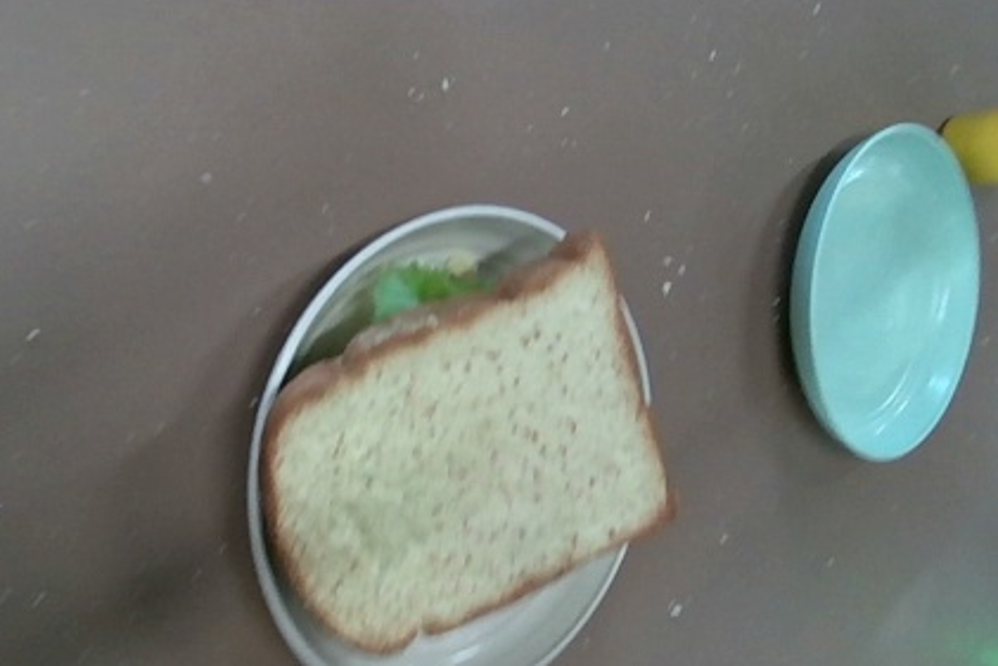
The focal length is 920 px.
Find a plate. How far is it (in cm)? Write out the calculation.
Pixel: (887, 257)
Opposite edges: (885, 131), (885, 458)
Span in pixels = 458 - 131 = 327 px
True span ≈ 19.3 cm
Depth = focal length · true span / span in pixels = 920 · 19.3 / 327 = 54.3 cm
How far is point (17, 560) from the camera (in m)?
0.284
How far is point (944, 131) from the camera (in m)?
0.604
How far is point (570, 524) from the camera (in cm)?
33.9
